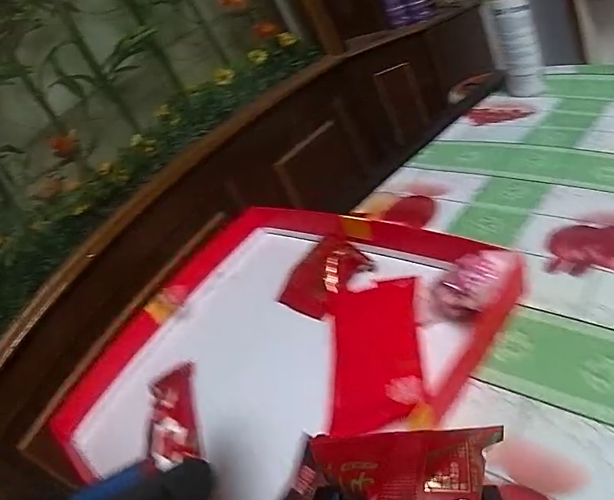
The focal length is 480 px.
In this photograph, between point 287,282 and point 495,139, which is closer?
point 287,282

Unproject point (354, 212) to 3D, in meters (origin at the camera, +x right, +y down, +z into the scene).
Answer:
(0.042, -0.034, 0.437)

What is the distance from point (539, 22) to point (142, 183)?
1331 millimetres

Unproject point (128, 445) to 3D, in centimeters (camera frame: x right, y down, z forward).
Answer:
(-13.6, 13.2, 31.6)

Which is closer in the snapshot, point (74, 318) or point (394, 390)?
point (394, 390)

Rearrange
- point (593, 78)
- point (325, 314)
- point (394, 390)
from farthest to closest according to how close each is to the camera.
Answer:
1. point (593, 78)
2. point (325, 314)
3. point (394, 390)

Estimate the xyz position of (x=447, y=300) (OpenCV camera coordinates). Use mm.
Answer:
(80, 28, 267)

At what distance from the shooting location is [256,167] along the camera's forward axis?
1.184m

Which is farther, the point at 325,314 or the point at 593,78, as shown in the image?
the point at 593,78

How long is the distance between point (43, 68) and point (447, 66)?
1.132 meters

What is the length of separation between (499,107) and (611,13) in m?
1.063

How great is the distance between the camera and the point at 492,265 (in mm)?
256

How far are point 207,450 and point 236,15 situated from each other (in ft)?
3.926

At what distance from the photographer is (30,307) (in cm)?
83.2

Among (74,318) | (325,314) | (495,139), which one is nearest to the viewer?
(325,314)

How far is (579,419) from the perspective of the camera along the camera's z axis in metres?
0.195

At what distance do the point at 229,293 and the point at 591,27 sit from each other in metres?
1.372

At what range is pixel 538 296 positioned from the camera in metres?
0.271

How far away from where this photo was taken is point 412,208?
41.0cm

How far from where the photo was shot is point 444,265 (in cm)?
31.6

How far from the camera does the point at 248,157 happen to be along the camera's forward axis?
3.810ft

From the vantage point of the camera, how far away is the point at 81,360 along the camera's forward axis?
0.906 metres

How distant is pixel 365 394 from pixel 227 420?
9.8 cm
